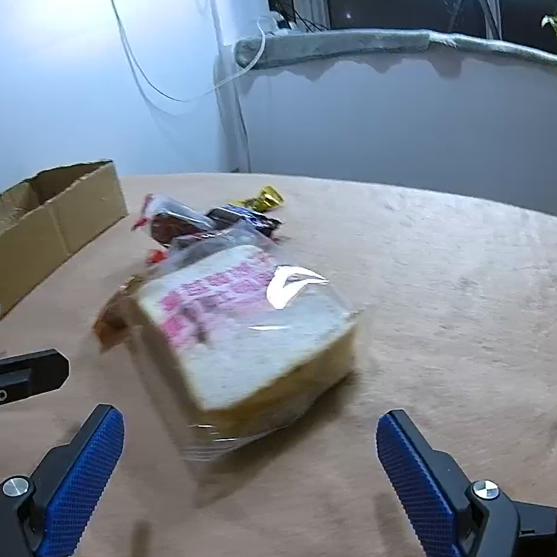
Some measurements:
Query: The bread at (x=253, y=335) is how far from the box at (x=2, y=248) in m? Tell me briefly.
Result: Roughly 0.226 m in a straight line.
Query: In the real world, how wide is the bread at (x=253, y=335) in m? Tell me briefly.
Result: Approximately 0.081 m.
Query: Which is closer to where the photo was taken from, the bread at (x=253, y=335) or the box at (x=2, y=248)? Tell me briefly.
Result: That would be the bread.
